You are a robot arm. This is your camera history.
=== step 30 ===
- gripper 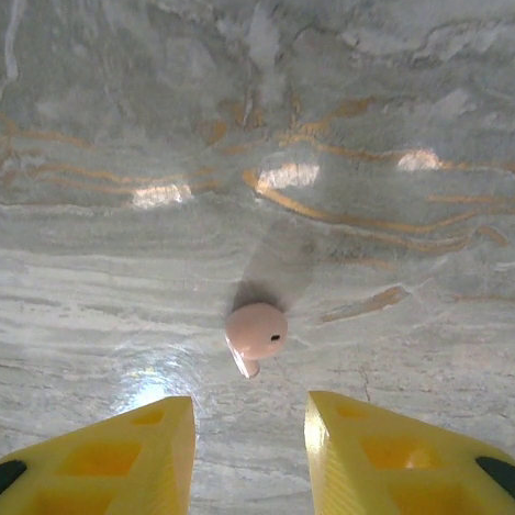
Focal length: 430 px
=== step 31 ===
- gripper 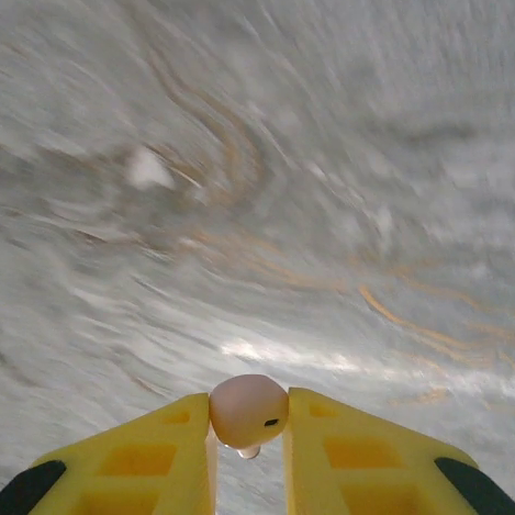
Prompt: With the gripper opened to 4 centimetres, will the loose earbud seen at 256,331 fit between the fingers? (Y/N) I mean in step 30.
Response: Y.

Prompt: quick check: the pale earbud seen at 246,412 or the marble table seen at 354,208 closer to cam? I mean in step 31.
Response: pale earbud

